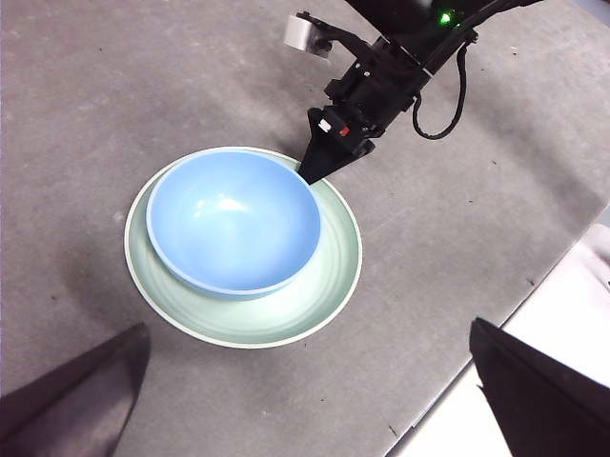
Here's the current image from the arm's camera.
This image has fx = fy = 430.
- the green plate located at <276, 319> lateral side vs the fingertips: left
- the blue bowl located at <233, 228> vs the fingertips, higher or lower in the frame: higher
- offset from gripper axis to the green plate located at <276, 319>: 3.0 cm left / 12.5 cm down
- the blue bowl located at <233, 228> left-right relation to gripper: left
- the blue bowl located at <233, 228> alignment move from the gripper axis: 7.3 cm left / 6.8 cm down
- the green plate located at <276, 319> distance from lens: 35.8 cm
